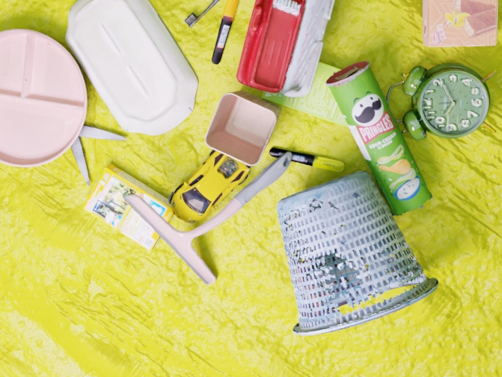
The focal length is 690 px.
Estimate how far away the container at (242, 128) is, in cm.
106.6
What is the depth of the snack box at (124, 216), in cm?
116.0
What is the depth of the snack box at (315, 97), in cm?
108.3
